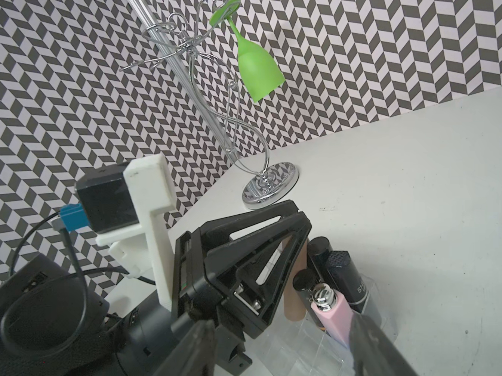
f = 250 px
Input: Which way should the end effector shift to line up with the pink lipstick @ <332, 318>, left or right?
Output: right
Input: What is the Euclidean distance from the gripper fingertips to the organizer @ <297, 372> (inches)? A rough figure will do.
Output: 8 in
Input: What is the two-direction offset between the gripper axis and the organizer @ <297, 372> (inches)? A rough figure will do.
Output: 1 in right; 7 in down
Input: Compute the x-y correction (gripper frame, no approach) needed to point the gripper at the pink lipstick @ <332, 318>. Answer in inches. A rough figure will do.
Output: 2 in right; 3 in down
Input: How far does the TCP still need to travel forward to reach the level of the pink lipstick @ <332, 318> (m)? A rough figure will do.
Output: 0.06 m
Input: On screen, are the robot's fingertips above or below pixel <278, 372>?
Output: above
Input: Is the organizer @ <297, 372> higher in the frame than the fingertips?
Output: no
